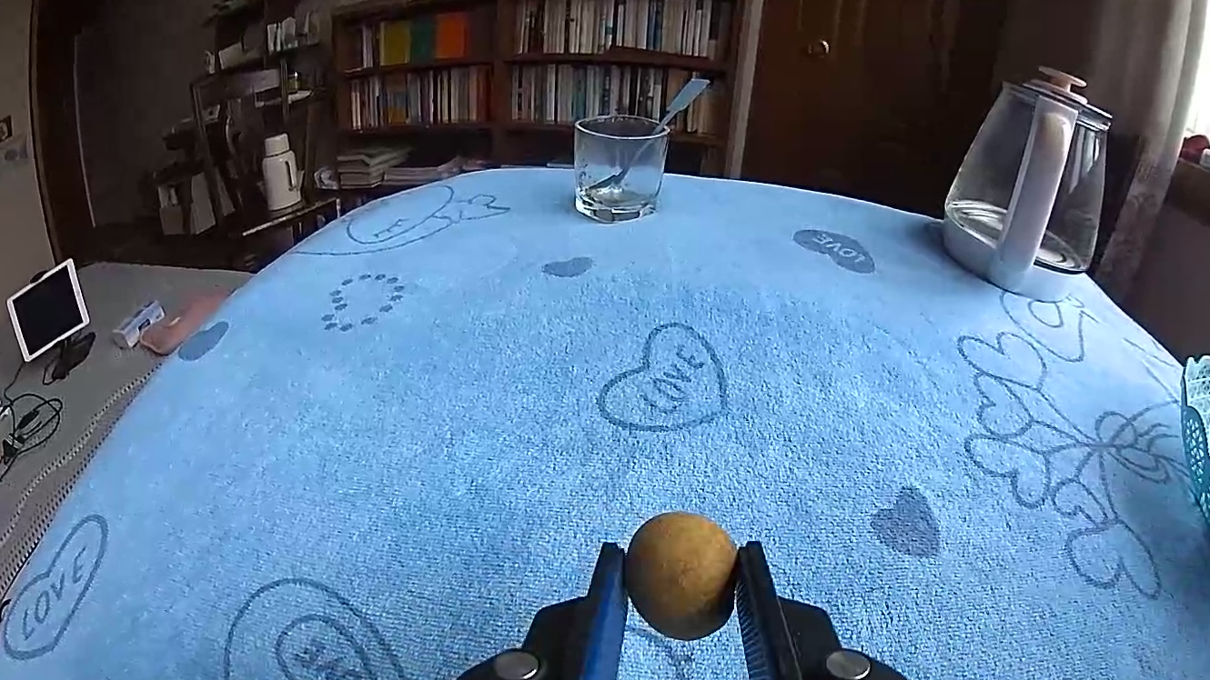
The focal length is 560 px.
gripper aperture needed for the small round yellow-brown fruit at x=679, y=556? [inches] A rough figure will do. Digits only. 1
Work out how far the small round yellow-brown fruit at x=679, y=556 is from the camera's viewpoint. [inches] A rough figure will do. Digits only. 4
